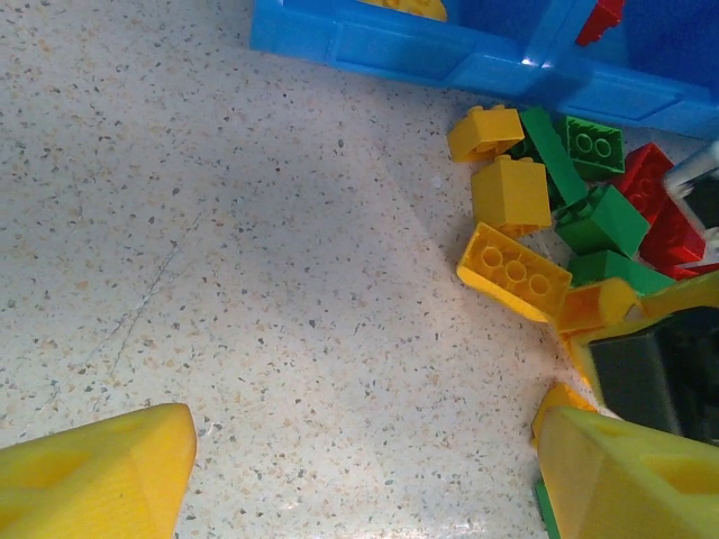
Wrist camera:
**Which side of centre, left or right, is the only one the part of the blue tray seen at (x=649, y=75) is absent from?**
Left.

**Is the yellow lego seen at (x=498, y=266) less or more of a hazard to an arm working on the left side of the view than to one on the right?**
Less.

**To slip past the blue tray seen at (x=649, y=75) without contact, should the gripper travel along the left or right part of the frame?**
Left.

